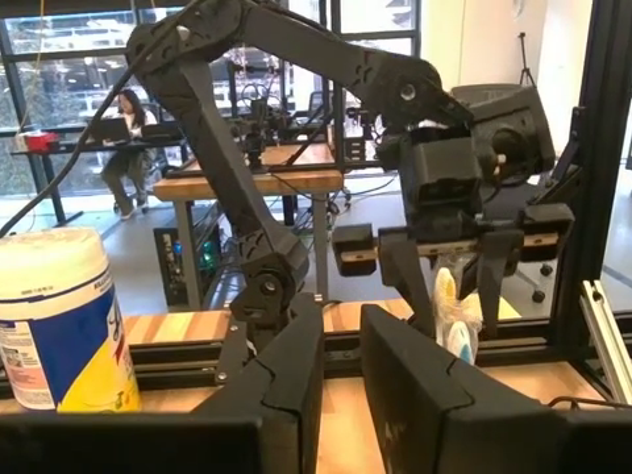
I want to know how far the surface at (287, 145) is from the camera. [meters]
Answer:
2.43 m.
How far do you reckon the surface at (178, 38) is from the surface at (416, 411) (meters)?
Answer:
0.42 m.
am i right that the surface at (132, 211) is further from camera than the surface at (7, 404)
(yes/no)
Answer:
Yes.
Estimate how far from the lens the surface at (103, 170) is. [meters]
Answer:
4.03 m.
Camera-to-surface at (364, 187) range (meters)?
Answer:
4.43 m.
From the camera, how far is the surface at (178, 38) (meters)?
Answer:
0.40 m.
